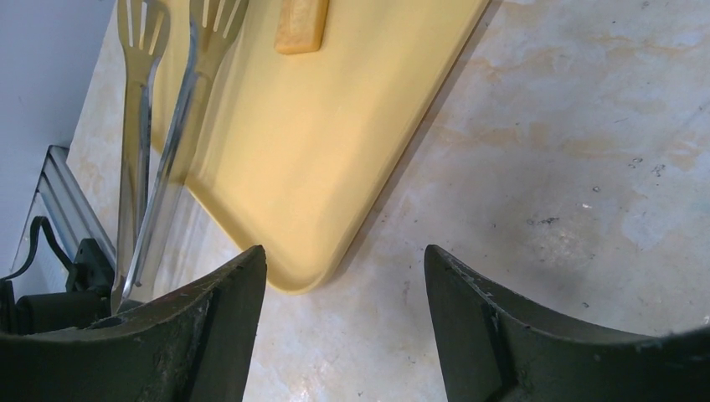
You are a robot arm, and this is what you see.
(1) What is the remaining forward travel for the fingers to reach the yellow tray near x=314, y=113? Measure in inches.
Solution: Looks like 4 in.
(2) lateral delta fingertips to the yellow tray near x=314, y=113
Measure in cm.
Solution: Best guess: 2 cm left.
